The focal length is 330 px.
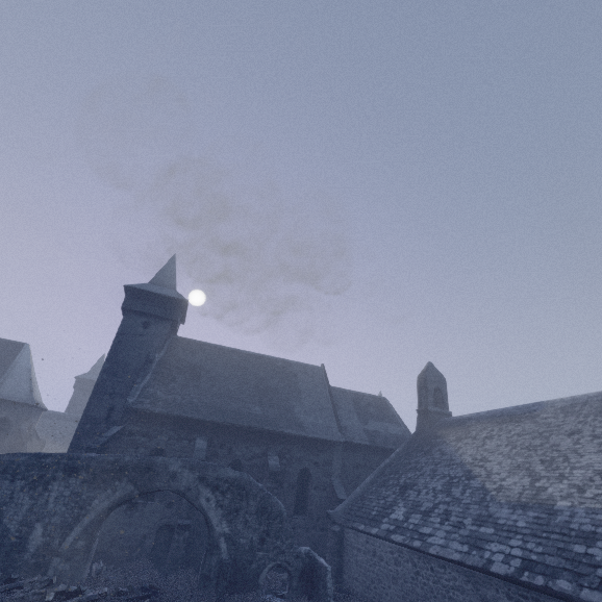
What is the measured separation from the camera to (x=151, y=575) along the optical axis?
46.3 ft

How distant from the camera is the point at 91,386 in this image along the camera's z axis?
174 ft

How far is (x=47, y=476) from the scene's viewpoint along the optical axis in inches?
530

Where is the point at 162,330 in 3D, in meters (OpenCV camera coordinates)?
(-9.72, 2.22, 23.78)

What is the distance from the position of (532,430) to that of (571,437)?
202 cm

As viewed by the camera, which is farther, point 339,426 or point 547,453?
point 339,426

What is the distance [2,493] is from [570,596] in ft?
60.3

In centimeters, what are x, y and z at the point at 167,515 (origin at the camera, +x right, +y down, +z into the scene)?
(-692, 1118, 1729)

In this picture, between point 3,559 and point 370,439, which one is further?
point 370,439

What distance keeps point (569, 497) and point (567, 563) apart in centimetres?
234

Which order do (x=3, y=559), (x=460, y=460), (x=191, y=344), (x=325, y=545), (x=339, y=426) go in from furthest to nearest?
1. (x=191, y=344)
2. (x=339, y=426)
3. (x=325, y=545)
4. (x=460, y=460)
5. (x=3, y=559)

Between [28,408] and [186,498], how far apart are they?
745 inches

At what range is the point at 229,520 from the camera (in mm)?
14305

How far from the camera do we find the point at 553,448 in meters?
12.2

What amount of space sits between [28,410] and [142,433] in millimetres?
13419

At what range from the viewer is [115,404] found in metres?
20.8

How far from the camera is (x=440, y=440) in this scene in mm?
18869

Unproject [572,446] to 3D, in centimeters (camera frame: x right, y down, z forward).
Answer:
(982, 532, 1173)

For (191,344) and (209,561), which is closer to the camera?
(209,561)

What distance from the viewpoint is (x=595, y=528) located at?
842 centimetres

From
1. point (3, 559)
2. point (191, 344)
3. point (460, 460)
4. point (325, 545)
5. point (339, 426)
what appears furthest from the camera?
point (191, 344)

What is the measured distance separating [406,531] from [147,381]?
16191 millimetres

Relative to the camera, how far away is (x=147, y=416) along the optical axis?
18948 mm
